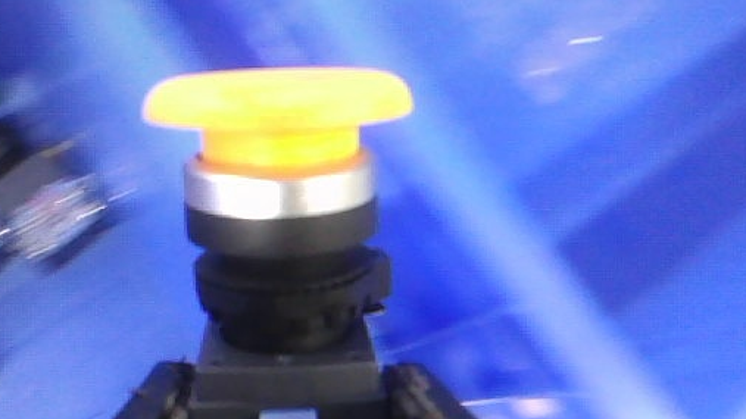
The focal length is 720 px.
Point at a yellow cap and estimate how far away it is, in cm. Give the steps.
Pixel: (272, 122)
Edges: (152, 122), (374, 122)
Size in pixels = 374 − 152 = 222 px
True size ≈ 3.3 cm
Depth = focal length × true size / size in pixels = 720 × 3.3 / 222 = 10.7 cm
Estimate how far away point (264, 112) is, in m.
0.097
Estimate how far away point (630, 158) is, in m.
0.422
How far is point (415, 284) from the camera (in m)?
0.260
